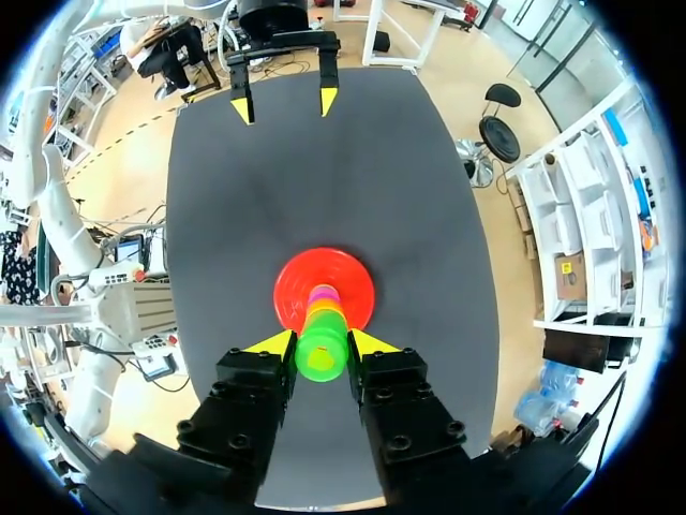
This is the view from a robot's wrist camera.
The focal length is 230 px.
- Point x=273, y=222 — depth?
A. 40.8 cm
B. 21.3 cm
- A
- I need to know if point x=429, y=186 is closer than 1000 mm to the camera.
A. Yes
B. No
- A
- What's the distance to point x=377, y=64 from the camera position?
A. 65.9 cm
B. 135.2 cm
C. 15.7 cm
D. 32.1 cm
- B
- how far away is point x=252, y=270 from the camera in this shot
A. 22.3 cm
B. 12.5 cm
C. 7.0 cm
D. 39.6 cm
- D
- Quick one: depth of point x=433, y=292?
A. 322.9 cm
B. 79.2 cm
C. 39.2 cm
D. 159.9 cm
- C
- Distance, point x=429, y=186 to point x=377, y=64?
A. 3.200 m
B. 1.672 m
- B
